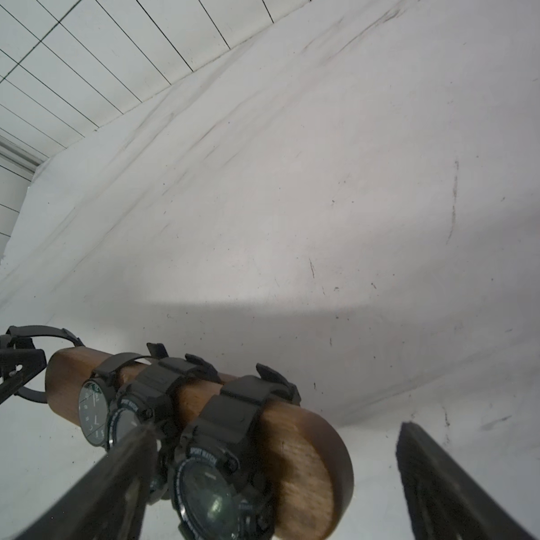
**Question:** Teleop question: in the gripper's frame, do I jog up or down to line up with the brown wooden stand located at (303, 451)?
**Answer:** down

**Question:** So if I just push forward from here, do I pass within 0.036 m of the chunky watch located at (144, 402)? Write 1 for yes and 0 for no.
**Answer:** 0

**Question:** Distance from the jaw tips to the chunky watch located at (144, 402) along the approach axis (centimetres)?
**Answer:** 5.4 cm

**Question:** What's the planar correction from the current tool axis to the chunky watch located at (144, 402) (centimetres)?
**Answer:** left 7.2 cm / down 4.6 cm

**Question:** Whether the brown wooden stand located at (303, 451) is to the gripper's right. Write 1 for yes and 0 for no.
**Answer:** 1

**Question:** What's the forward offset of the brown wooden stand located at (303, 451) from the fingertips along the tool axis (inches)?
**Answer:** 0.8 in

